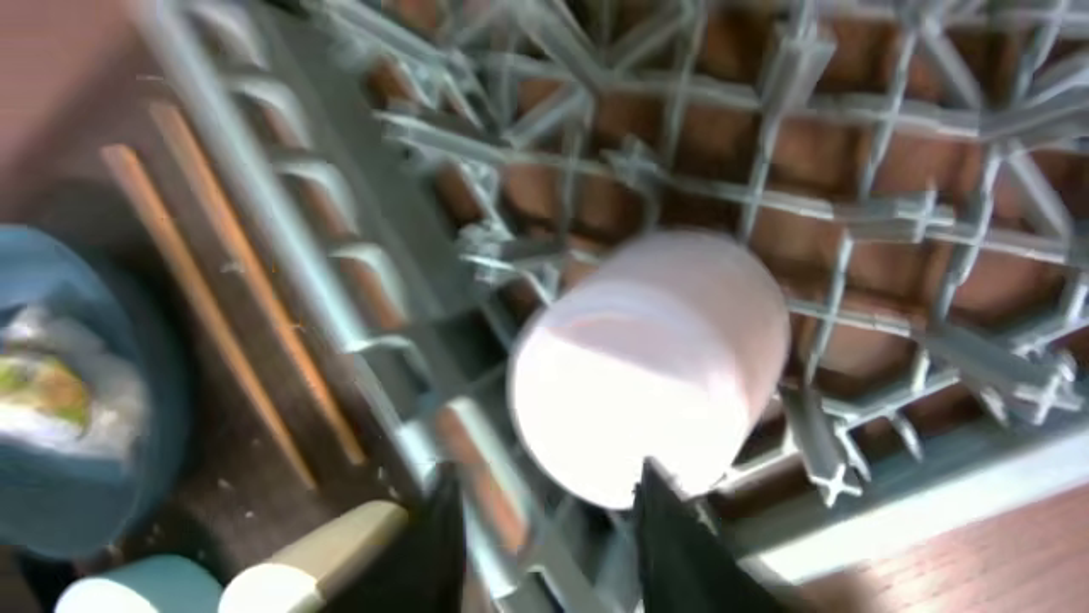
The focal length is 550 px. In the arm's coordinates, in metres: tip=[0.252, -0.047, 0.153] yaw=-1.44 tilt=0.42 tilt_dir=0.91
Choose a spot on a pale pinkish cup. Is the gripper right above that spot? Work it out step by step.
Pale pinkish cup: pixel (649, 360)
Spot straight below the gripper: (588, 430)
Error right in the picture: about 0.014 m
Error up in the picture: about 0.018 m
Picture right, in the arm's axes = (cos(yaw), sin(yaw)) = (cos(-1.44), sin(-1.44)) = (0.130, -0.991)
Picture up, in the arm's axes = (-sin(yaw), cos(yaw)) = (0.991, 0.130)
Move = error right * picture right + error up * picture up = 0.014 * (0.130, -0.991) + 0.018 * (0.991, 0.130) = (0.020, -0.012) m
Target = tip + move = (0.252, -0.047) + (0.020, -0.012) = (0.272, -0.059) m
Distance to move = sqrt(0.020^2 + (-0.012)^2) = 0.023 m
Lined up (within 0.02 m)? 0.023 >= 0.02, so no
